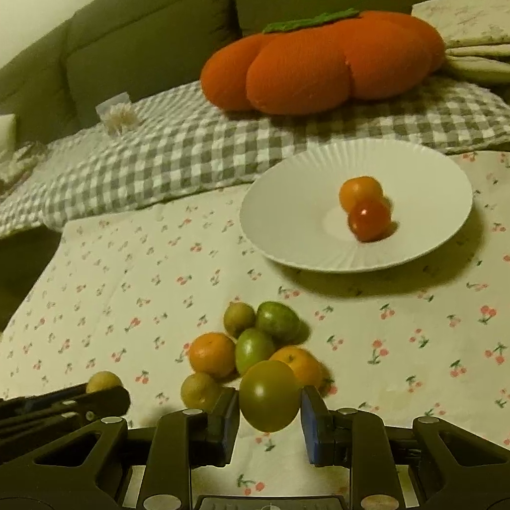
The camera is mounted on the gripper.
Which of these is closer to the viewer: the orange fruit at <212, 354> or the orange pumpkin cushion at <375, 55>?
orange fruit

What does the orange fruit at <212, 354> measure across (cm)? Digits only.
3.3

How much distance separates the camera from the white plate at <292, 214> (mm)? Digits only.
349

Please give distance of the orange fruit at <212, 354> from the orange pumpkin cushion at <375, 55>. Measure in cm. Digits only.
37.0

